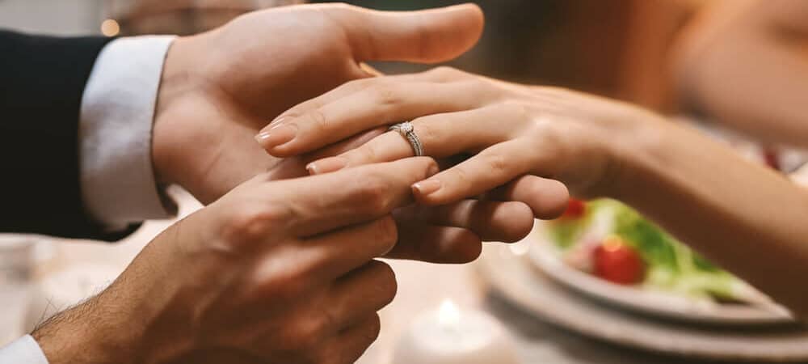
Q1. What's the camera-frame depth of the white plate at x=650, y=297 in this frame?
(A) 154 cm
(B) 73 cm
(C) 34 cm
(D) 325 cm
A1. B

